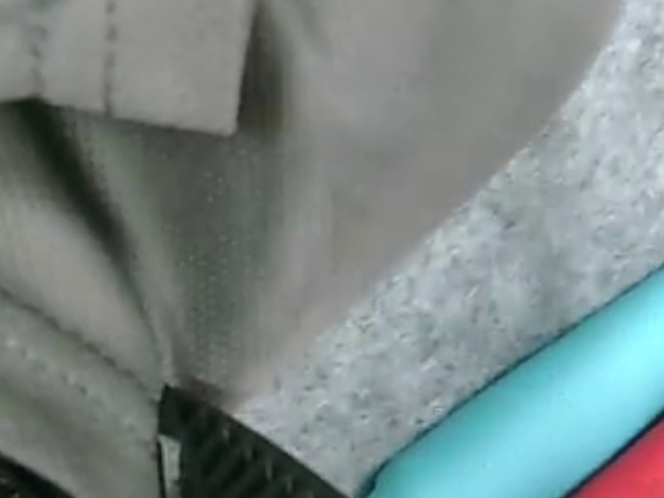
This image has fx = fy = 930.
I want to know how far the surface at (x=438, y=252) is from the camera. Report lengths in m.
0.16 m from the camera.
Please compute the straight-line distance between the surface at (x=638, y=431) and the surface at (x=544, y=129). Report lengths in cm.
Roughly 5 cm in a straight line.
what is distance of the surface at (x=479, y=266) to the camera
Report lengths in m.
0.16 m from the camera.
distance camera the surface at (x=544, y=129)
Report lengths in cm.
It's 16 cm away.
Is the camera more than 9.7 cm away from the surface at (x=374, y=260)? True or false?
True.
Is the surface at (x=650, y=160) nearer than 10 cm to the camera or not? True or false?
False.
